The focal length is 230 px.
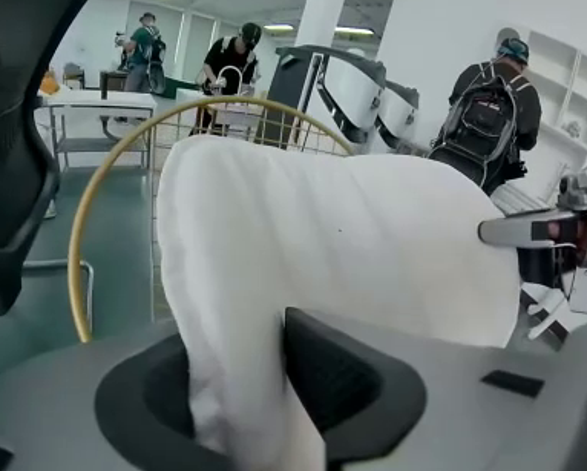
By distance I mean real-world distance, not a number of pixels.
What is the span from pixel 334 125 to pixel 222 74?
1279 millimetres

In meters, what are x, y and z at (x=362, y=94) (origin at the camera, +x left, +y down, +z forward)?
(-0.421, -0.787, 1.167)

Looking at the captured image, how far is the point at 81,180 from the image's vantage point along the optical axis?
1.102m

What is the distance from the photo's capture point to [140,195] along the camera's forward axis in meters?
1.221

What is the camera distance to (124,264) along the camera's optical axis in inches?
31.93

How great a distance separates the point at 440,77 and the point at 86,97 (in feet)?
9.162

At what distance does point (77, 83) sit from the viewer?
3.210 m

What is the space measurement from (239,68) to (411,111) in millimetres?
1616

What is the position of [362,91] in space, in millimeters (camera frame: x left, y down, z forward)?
(-420, -801, 1156)

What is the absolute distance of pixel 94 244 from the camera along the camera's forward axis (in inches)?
31.65

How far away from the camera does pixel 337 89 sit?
1157 mm

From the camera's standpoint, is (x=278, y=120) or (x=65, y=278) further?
(x=278, y=120)

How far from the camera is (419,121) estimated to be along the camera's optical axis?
1.859 metres

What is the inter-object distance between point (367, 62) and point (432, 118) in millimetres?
1042

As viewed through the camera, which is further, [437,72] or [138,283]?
[437,72]

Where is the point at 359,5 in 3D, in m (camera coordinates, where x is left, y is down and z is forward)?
(-1.294, -3.751, 2.740)

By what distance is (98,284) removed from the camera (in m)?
0.685

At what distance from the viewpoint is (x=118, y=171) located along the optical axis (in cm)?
134.8

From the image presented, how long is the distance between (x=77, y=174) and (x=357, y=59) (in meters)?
1.962

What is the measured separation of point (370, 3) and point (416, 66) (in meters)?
2.252
